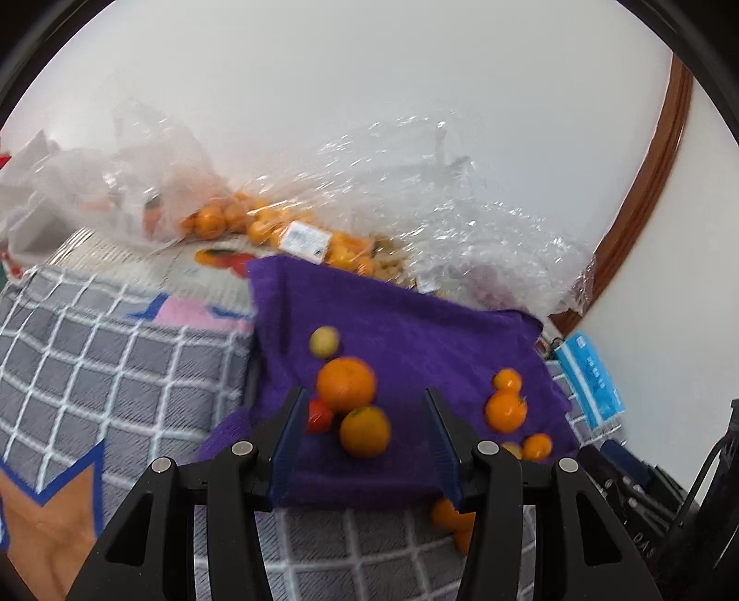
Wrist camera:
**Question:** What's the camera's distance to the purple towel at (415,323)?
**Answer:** ~31.3 centimeters

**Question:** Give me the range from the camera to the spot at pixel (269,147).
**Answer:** ~31.5 centimeters

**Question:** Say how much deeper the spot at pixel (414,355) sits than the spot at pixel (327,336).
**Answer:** ~5.6 centimeters

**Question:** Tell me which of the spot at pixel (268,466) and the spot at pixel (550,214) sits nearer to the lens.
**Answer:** the spot at pixel (268,466)

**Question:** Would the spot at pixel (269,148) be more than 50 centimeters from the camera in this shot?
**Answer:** no

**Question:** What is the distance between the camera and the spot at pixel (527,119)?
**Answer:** ~31.1 centimeters

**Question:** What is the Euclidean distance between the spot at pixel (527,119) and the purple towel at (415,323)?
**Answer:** ~38.4 centimeters

